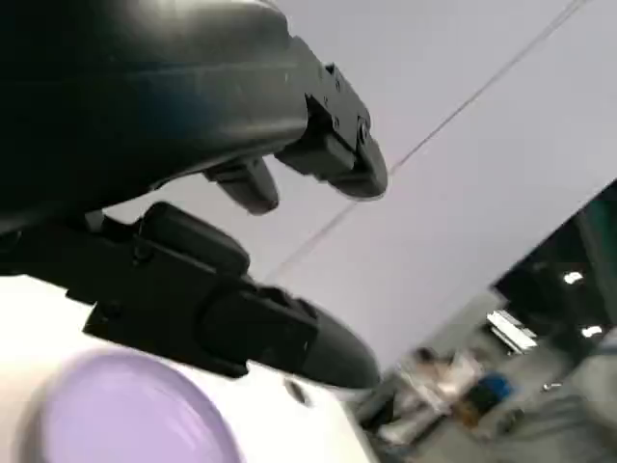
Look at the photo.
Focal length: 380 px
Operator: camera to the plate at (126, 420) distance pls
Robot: about 319 millimetres
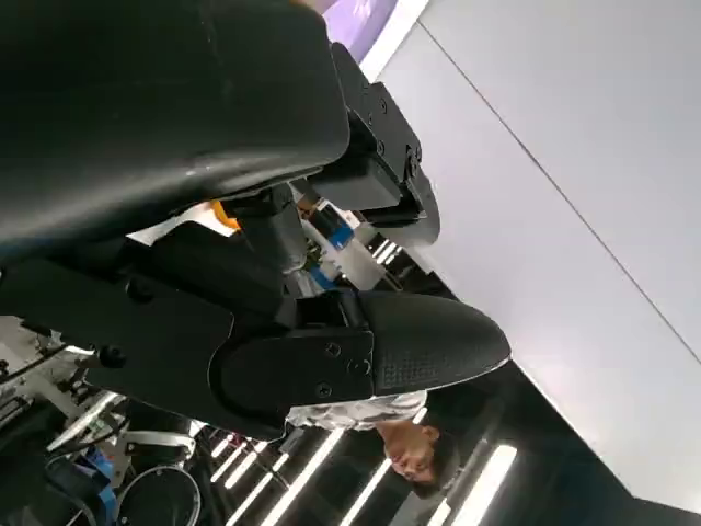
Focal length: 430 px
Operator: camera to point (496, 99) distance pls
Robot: about 560 millimetres
